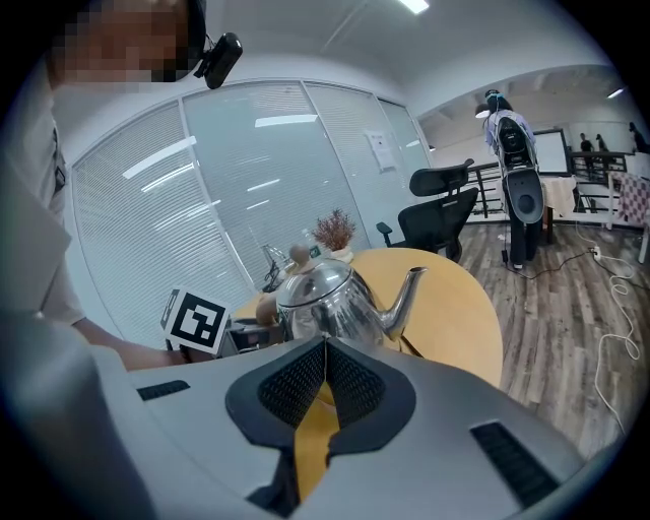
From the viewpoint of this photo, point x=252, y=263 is 37.4 in away.
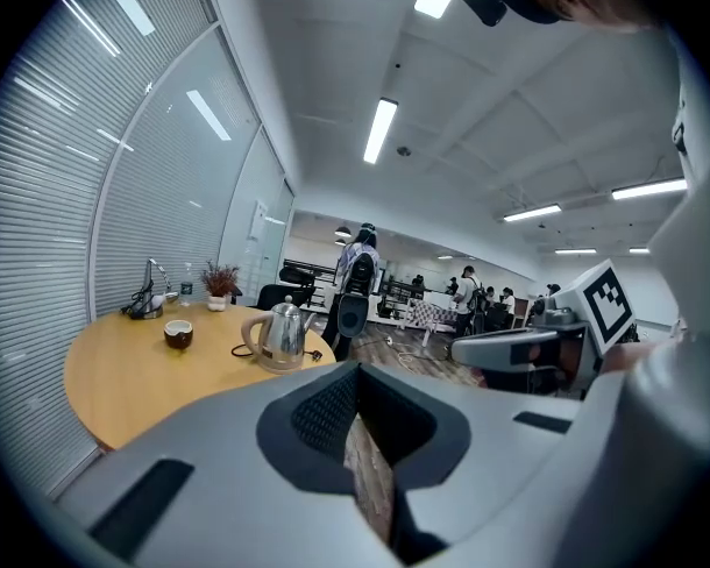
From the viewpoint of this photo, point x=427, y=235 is 147.5 in away.
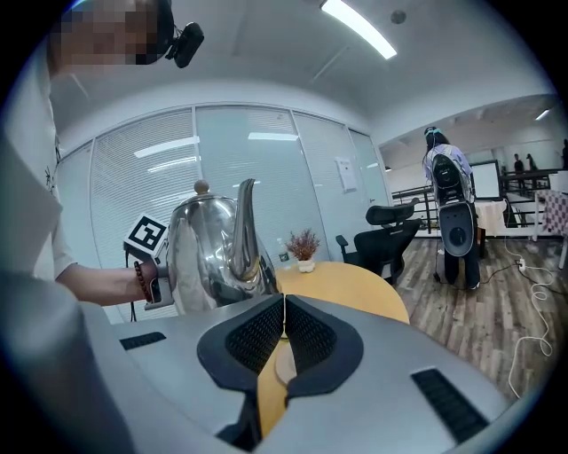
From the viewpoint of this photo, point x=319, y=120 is 61.8 in away.
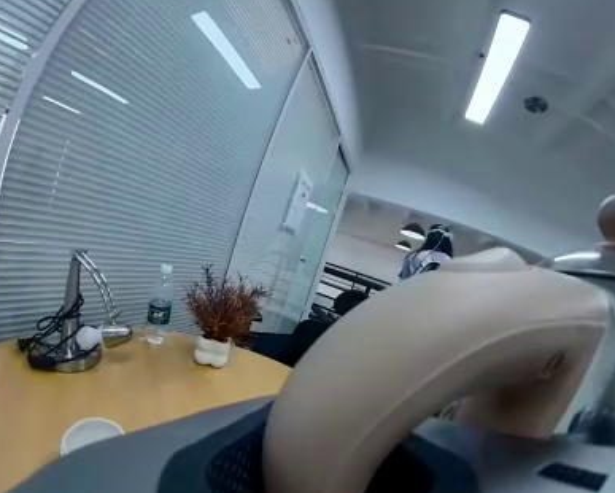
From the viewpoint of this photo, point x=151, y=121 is 26.9 in away.
